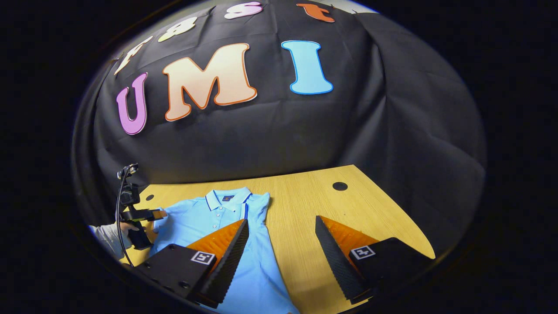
point [373, 151] distance from viewpoint - 598 mm
point [230, 135] z distance from camera - 467 mm
the shirt at [205, 218] vs point [216, 172] nearer - the shirt at [205, 218]
viewer distance to point [263, 99] - 431 mm
camera-to-point [213, 92] distance - 386 mm
range to point [197, 217] - 346 mm
lens-to-point [256, 67] distance - 381 mm
